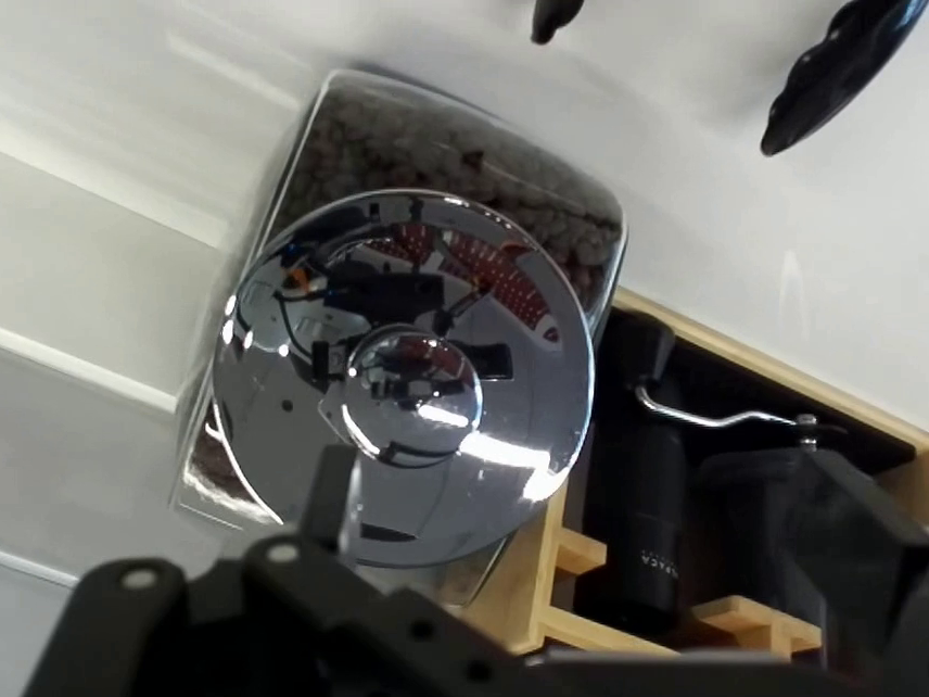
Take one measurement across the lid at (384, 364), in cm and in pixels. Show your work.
Real size ≈ 12.4 cm
Edge pixels: (238, 287), (571, 463)
Size in pixels = √((571 - 238)² + (463 - 287)²) = 377 px
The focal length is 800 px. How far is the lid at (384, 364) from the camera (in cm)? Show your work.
Depth = focal length × real size / size in pixels = 800 × 12.4 / 377 = 26.3 cm
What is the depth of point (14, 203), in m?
0.440
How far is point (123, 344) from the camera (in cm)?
43.2
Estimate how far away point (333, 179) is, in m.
0.280
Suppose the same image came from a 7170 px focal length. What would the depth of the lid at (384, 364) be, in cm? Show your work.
Depth = focal length × real size / size in pixels = 7170 × 12.4 / 377 = 235.8 cm
